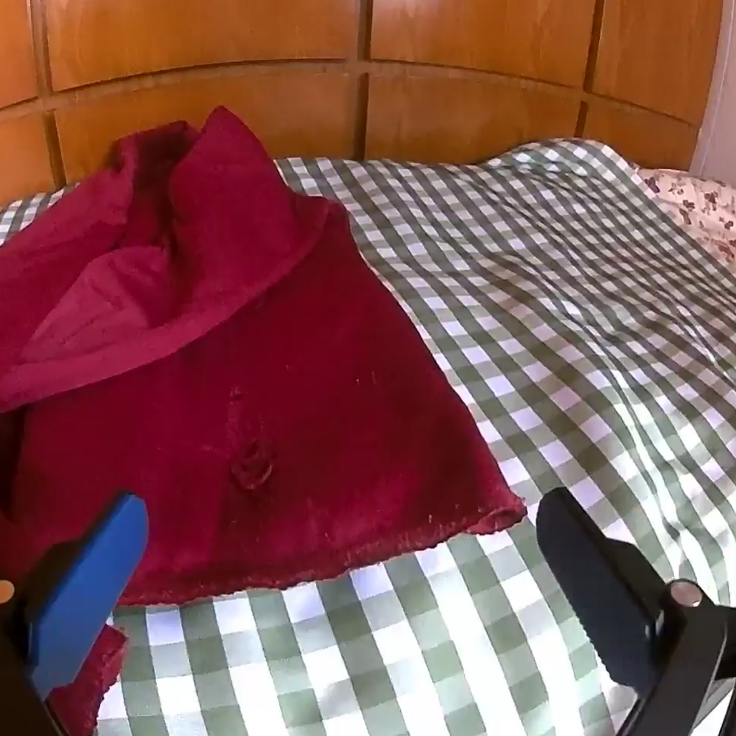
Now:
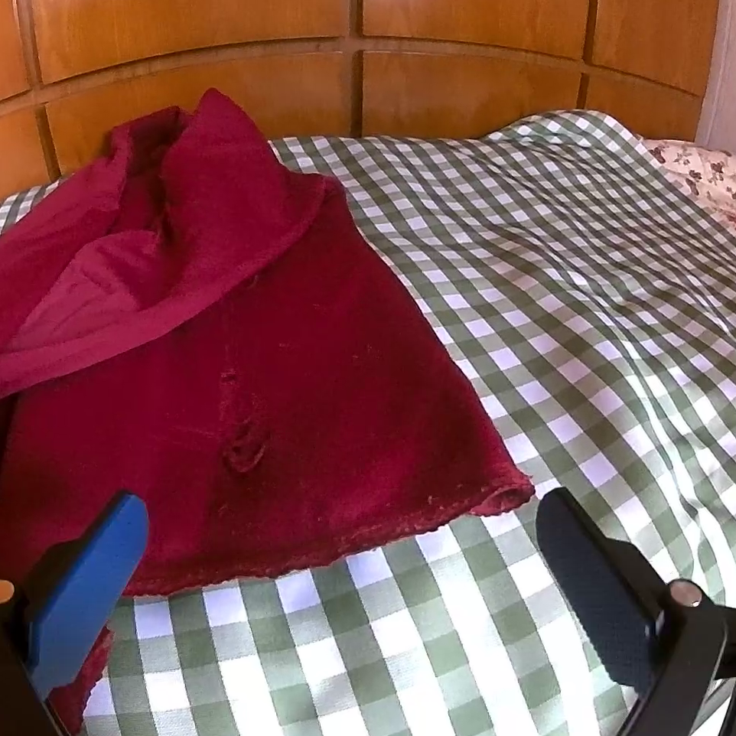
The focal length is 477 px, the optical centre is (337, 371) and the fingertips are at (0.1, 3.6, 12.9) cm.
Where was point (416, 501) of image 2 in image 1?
[416, 519]
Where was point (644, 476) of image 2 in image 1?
[629, 499]
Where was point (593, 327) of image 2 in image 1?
[584, 357]
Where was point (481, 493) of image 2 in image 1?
[478, 513]
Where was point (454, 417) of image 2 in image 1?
[452, 441]
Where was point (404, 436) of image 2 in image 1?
[405, 458]
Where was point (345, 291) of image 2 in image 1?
[347, 314]
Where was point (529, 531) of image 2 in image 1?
[521, 546]
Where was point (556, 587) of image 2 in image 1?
[545, 601]
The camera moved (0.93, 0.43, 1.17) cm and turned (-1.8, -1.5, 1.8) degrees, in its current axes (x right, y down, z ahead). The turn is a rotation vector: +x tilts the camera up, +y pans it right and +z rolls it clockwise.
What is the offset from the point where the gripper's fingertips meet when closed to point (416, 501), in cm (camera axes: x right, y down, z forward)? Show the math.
In image 1: (416, 519)
Lens distortion: too large to triangulate
Estimated depth ~ 18.9 cm
Right of the camera ~ 3.3 cm
Down from the camera ~ 5.3 cm
Offset = (right, down, depth) - fingertips = (3.3, 5.3, 18.9) - (0.1, 3.6, 12.9) = (3.2, 1.7, 6.0) cm
Would closing now pinch that exact spot? no
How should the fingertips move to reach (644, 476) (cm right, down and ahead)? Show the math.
In image 1: (629, 499)
Lens distortion: too large to triangulate
Estimated depth ~ 19.0 cm
Right of the camera ~ 14.8 cm
Down from the camera ~ 5.0 cm
Offset = (right, down, depth) - fingertips = (14.8, 5.0, 19.0) - (0.1, 3.6, 12.9) = (14.7, 1.4, 6.1) cm
Would closing now pinch that exact spot? no
